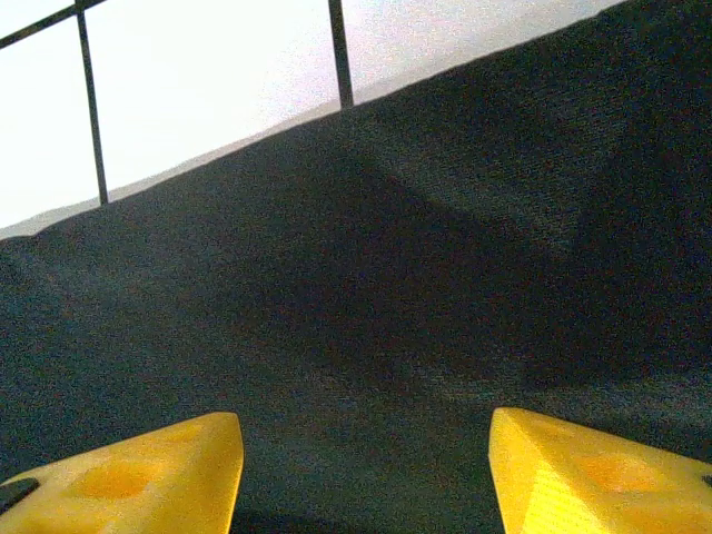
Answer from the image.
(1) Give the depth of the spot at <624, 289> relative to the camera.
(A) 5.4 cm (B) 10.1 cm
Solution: (B)
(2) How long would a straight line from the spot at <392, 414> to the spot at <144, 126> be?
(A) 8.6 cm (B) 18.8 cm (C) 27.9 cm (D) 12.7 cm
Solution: (D)
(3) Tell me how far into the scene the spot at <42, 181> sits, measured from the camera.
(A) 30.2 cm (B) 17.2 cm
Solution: (B)
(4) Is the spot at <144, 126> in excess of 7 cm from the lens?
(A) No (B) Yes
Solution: (B)
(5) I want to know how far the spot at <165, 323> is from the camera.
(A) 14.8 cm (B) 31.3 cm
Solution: (A)
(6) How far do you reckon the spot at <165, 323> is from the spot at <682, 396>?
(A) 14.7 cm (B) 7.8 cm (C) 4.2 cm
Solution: (A)
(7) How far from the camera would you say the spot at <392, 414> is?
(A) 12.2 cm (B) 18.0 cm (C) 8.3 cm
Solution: (A)
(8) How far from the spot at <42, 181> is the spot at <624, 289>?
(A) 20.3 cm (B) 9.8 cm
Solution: (A)
